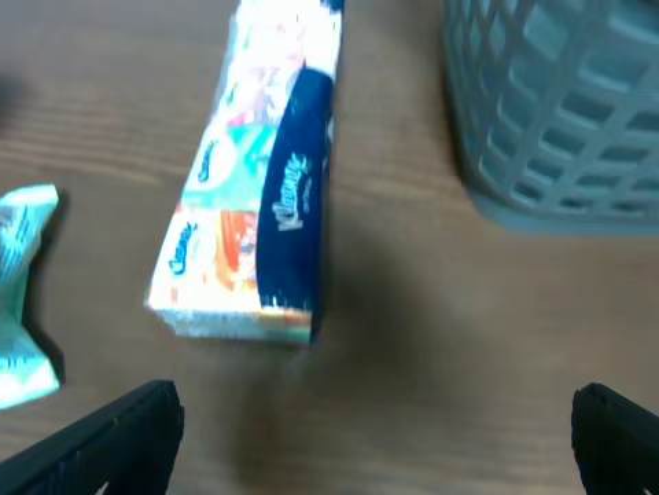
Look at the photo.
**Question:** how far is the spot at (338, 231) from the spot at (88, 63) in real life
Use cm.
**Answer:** 24.0 cm.

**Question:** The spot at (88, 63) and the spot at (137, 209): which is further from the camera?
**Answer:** The spot at (88, 63).

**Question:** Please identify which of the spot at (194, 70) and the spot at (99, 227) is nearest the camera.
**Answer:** The spot at (99, 227).

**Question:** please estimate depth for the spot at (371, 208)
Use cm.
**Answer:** 29.9 cm.

